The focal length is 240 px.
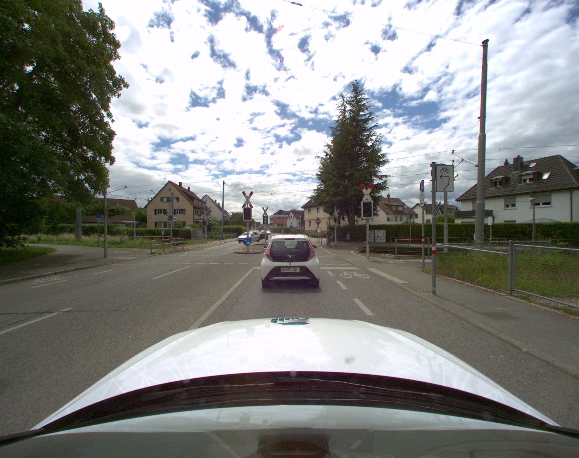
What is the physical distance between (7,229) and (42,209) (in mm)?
3138

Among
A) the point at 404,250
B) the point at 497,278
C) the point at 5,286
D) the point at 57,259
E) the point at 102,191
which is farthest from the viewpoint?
the point at 404,250

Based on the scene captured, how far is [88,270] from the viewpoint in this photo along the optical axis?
10226 mm

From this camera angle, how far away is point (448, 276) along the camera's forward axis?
7.25 meters

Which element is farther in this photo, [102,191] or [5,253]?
[102,191]

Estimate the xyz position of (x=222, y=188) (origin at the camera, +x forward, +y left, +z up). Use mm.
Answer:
(39716, 11320, 6753)

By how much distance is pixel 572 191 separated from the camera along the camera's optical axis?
2605 centimetres

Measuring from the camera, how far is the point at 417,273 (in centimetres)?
825

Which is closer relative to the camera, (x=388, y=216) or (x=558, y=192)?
(x=558, y=192)

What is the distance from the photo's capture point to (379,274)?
325 inches

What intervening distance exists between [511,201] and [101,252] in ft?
147

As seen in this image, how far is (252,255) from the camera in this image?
50.1ft

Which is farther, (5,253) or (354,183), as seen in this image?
(354,183)

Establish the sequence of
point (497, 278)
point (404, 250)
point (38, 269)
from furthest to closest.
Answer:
point (404, 250), point (38, 269), point (497, 278)

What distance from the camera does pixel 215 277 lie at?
26.0 ft

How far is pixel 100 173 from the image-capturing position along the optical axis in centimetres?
1441

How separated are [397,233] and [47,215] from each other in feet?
94.6

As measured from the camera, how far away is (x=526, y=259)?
755 cm

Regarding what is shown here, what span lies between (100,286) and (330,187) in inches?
857

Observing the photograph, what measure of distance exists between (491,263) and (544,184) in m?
32.5

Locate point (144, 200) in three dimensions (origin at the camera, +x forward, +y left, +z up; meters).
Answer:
(69.27, 43.08, 8.41)

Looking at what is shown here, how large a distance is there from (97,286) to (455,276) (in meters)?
10.6

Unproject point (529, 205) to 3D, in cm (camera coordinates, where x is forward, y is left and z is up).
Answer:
(2925, -2945, 286)
